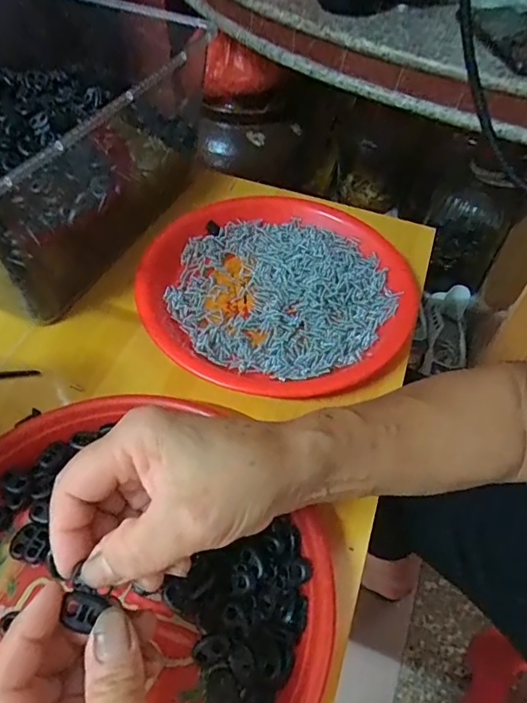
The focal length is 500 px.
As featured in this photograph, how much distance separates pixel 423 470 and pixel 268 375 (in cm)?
13.8

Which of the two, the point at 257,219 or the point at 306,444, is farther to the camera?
the point at 257,219

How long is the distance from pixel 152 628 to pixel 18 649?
0.345ft

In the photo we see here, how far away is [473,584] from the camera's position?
0.412 meters

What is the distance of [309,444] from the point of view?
236 millimetres

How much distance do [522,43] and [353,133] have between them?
346mm

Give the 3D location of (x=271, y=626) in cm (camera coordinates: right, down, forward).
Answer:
(0.4, 15.1, 27.5)

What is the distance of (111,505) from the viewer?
0.234 m

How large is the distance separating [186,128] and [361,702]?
762 mm

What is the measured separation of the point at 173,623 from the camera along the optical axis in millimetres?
282

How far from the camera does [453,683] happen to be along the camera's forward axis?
72.0 cm

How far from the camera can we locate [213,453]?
208mm

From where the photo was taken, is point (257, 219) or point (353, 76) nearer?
point (257, 219)

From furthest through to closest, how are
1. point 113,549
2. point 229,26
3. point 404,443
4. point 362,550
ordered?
point 229,26
point 362,550
point 404,443
point 113,549

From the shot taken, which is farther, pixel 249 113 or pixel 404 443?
pixel 249 113

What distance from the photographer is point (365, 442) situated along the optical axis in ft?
0.857

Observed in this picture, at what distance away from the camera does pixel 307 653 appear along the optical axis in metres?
0.270

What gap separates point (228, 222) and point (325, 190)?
0.852 metres

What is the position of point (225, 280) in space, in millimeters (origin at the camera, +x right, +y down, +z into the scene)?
(-34, -63, 449)

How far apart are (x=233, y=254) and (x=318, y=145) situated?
723 mm

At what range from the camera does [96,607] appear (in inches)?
8.18

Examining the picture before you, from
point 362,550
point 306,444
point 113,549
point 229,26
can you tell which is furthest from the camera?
point 229,26

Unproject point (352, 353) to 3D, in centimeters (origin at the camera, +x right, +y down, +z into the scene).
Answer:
(7.1, 0.1, 39.7)
